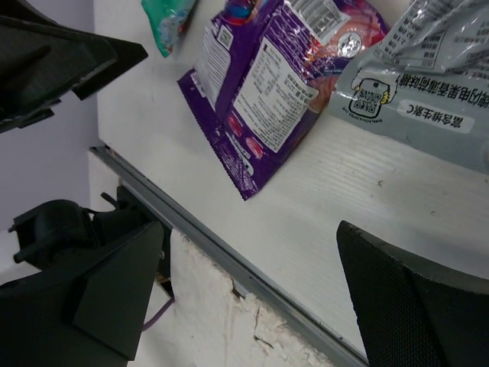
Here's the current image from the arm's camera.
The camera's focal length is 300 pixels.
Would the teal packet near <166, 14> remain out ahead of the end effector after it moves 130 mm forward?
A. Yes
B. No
A.

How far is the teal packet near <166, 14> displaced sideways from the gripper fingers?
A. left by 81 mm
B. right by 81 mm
A.

